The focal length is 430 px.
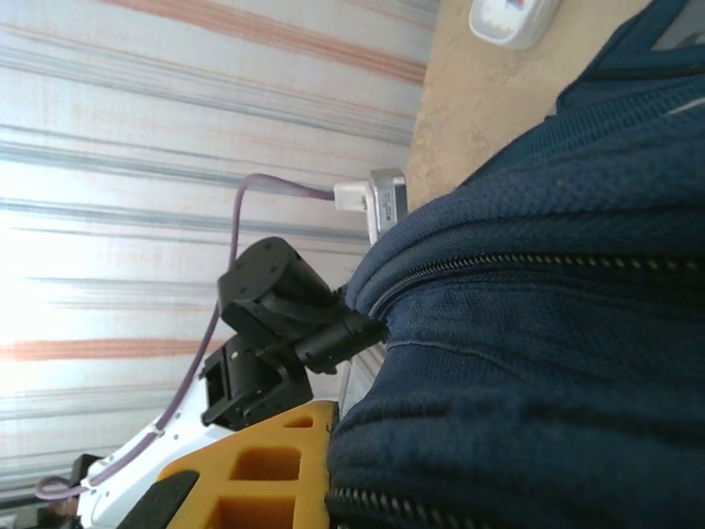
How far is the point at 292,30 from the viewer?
0.644m

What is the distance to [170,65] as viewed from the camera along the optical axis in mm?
604

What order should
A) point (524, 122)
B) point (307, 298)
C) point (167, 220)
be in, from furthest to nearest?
point (167, 220) → point (524, 122) → point (307, 298)

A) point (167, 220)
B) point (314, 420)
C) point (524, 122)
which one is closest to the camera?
point (314, 420)

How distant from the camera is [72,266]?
65.1 centimetres

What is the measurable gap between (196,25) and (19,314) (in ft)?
1.656

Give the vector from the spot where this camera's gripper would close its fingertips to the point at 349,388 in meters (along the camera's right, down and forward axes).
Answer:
(-0.005, 0.059, 0.233)

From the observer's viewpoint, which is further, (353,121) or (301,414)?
(353,121)

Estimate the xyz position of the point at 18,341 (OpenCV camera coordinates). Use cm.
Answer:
(-52.2, 12.0, 66.0)

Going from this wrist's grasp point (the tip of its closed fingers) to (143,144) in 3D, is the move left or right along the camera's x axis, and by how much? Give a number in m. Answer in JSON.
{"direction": "left", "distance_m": 0.310}

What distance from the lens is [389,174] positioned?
29.5 cm

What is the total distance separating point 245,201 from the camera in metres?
0.708

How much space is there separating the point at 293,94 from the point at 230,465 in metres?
0.686

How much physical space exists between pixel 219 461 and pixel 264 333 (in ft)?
0.716

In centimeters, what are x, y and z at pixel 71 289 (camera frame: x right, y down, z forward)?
(-44.0, 4.0, 66.1)

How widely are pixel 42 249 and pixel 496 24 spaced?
0.683 metres

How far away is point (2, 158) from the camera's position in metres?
0.573

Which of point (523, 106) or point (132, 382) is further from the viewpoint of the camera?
point (132, 382)

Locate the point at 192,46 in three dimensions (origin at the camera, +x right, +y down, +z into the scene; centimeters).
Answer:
(-23.0, -30.7, 60.5)

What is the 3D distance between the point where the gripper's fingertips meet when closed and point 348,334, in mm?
202

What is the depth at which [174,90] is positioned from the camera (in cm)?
61.7

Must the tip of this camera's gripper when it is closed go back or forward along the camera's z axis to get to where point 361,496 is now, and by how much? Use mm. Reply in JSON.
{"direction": "back", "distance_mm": 38}

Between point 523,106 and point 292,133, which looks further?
point 292,133

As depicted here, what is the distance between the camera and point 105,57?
57.4 centimetres

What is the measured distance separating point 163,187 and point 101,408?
408 millimetres

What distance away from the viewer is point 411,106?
75.3 centimetres

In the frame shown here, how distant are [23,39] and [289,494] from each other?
70.5cm
